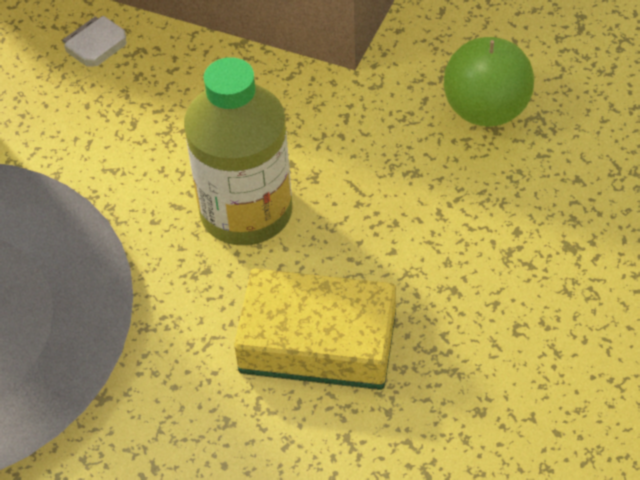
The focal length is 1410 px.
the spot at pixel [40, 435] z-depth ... 0.826m.
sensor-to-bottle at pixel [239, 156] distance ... 0.849m.
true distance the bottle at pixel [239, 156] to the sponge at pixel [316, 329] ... 0.114m.
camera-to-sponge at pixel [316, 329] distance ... 0.841m.
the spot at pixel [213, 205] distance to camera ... 0.894m.
